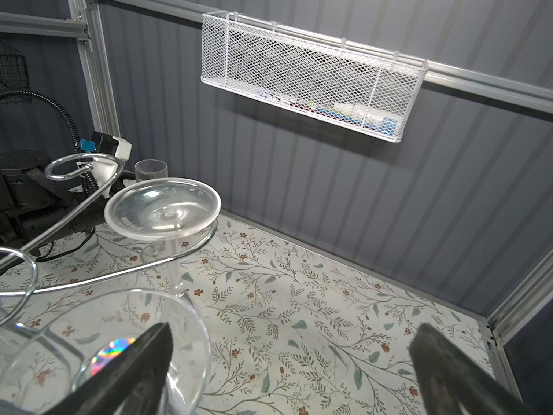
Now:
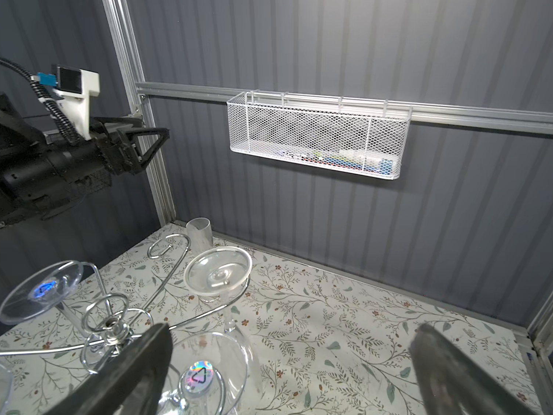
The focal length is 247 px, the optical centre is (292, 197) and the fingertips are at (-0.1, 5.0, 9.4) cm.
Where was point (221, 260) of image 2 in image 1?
[173, 195]
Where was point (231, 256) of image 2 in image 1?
[188, 192]
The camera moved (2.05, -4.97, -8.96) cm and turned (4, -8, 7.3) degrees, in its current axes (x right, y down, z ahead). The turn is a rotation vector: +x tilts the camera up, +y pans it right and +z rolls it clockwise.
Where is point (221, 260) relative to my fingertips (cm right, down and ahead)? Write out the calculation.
In image 1: (173, 195)
Lens distortion: small, but non-square pixels can throw off triangulation
Depth: about 28.1 cm
Right of the camera: about -8.1 cm
Down from the camera: about 6.7 cm
From the fingertips = (right, down, depth) - fingertips = (-8.1, 6.7, 28.1) - (-0.1, 5.0, 9.4) = (-8.0, 1.7, 18.7) cm
Between the fingers? no
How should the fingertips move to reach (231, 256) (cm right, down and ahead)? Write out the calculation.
In image 1: (188, 192)
Lens distortion: small, but non-square pixels can throw off triangulation
Depth: about 28.6 cm
Right of the camera: about -7.2 cm
Down from the camera: about 6.4 cm
From the fingertips = (right, down, depth) - fingertips = (-7.2, 6.4, 28.6) - (-0.1, 5.0, 9.4) = (-7.1, 1.4, 19.2) cm
Between the fingers? no
